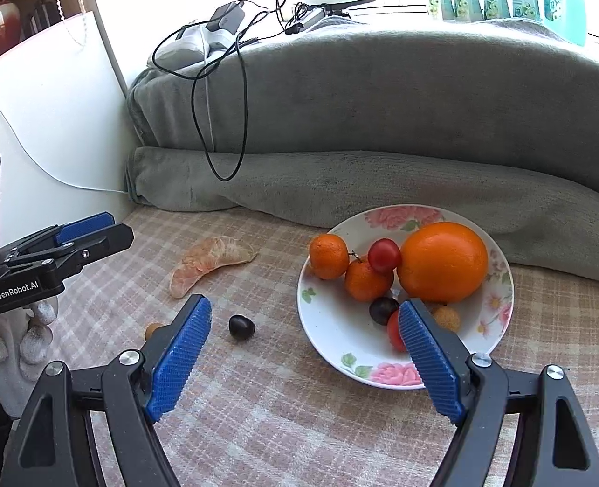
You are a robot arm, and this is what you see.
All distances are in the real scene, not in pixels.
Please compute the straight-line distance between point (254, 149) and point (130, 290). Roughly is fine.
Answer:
248 mm.
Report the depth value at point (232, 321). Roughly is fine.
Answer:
240 mm.
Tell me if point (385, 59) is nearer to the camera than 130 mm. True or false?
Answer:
False.
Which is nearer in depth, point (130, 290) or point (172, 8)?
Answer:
Point (130, 290).
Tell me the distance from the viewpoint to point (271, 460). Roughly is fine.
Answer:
165 mm.
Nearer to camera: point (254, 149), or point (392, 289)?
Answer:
Point (392, 289).
